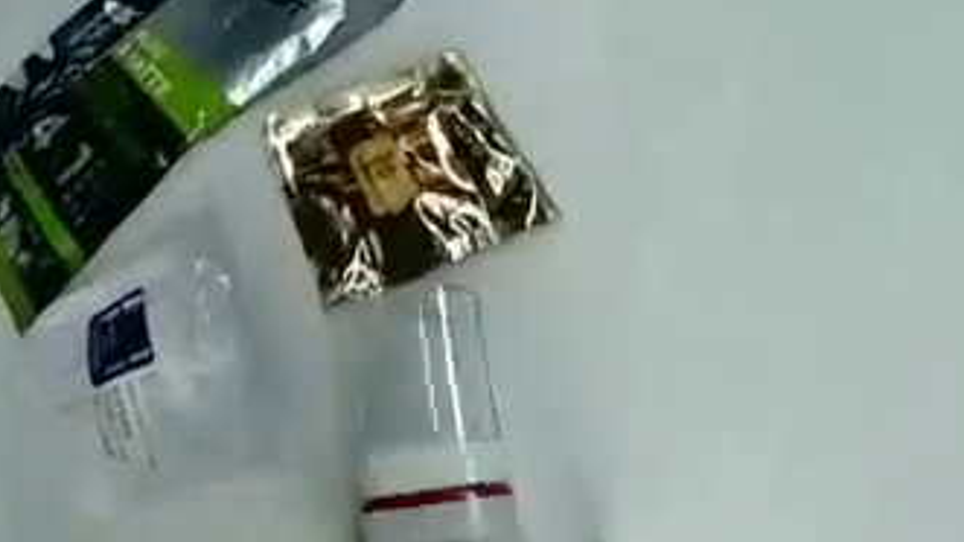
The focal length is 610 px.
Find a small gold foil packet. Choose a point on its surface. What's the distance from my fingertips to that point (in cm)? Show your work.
Where the fingertips would meet: pixel (536, 538), depth: about 12.8 cm
Small gold foil packet: pixel (403, 173), depth: about 15.9 cm
Ahead = object depth - fingertip depth = 15.9 - 12.8 = 3.1 cm
Right of the fingertips: about -3.3 cm
Down from the fingertips: about -8.6 cm
Straight-line distance = sqrt(ahead^2 + right^2 + down^2) = sqrt(3.1^2 + (-3.3)^2 + (-8.6)^2) = 9.7 cm
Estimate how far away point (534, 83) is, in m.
0.172
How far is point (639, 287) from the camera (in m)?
0.148
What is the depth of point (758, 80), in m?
0.175
